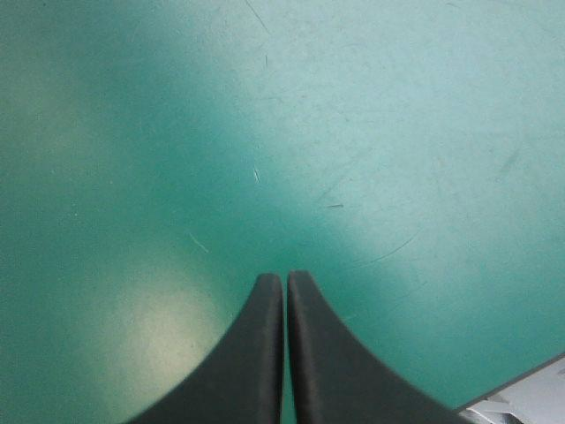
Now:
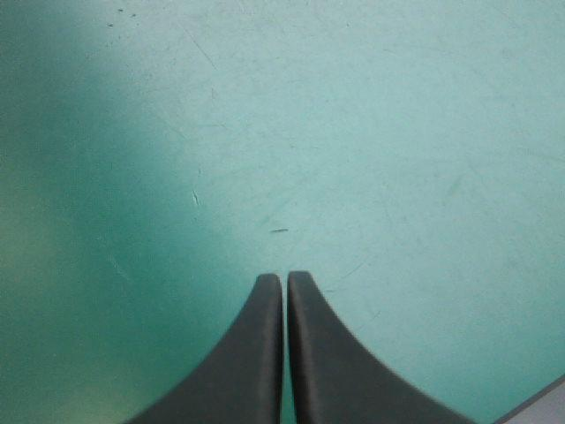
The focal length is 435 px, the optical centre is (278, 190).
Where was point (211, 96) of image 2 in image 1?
[265, 65]
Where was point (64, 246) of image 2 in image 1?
[142, 219]
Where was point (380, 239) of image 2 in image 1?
[430, 215]
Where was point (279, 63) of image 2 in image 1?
[334, 23]
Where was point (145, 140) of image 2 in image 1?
[204, 114]
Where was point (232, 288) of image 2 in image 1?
[293, 259]
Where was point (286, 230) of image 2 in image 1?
[341, 205]
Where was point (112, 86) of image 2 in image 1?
[167, 54]
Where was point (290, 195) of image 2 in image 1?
[345, 171]
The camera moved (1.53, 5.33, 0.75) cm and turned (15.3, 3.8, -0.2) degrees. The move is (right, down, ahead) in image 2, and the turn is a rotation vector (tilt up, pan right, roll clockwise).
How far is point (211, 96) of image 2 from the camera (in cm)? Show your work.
In image 1: (265, 65)
Lens distortion: small
Without the rotation = (265, 65) rotated by (-15.3, -3.8, 0.2) degrees = (237, 184)
Disparity in y = 184 - 96 = 88 px
Pixels from centre = 184 - 190 = -6 px
Depth = (focal length · move down - pixels from centre · move ahead) / disparity = (435 · 5.33 - (-6) · 0.75) / 88 = (2318.55 - (-4.5)) / 88 = 2323.05 / 88 = 26.4 cm
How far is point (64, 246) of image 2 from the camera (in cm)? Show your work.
In image 1: (142, 219)
Lens distortion: small
Without the rotation = (142, 219) rotated by (-15.3, -3.8, 0.2) degrees = (100, 342)
Disparity in y = 342 - 246 = 96 px
Pixels from centre = 342 - 190 = 152 px
Depth = (focal length · move down - pixels from centre · move ahead) / disparity = (435 · 5.33 - 152 · 0.75) / 96 = (2318.55 - 114) / 96 = 2204.55 / 96 = 23.0 cm
